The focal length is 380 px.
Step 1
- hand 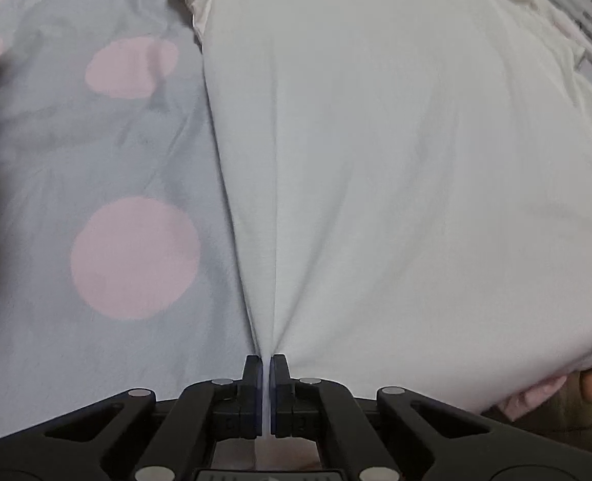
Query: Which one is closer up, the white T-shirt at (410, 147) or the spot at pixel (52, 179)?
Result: The spot at pixel (52, 179).
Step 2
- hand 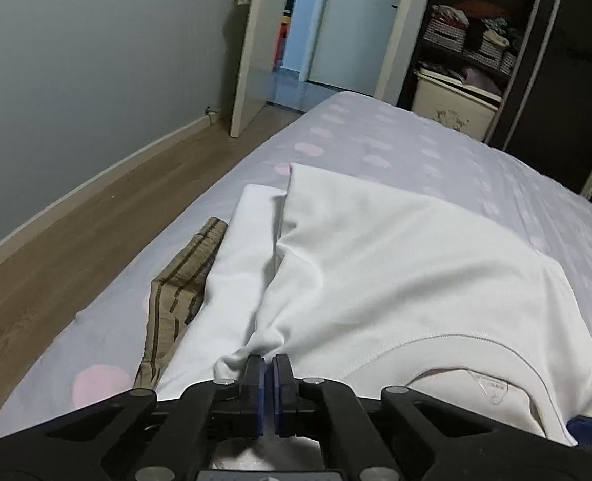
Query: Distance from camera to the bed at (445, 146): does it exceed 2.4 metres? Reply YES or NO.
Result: NO.
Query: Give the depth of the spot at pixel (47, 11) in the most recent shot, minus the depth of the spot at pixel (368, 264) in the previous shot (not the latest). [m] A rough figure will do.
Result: 0.63 metres.
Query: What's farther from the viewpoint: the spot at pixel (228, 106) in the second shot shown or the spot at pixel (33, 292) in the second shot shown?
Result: The spot at pixel (228, 106) in the second shot shown.
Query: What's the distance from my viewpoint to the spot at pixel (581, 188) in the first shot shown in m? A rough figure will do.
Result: Around 0.28 metres.
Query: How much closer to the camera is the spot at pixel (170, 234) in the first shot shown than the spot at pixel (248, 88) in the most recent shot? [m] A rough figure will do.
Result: 1.84 metres.
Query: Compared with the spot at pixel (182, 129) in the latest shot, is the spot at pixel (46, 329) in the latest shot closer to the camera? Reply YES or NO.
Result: YES.
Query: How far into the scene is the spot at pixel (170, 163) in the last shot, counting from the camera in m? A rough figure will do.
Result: Around 1.71 metres.
